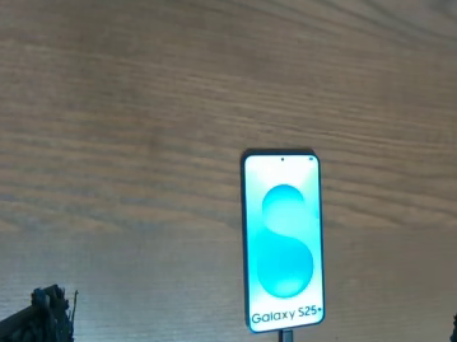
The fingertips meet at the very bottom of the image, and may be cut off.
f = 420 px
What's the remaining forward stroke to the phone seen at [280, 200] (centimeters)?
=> 25.7cm
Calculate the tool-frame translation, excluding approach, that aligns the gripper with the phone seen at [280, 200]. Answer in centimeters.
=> right by 1.8cm and down by 10.5cm
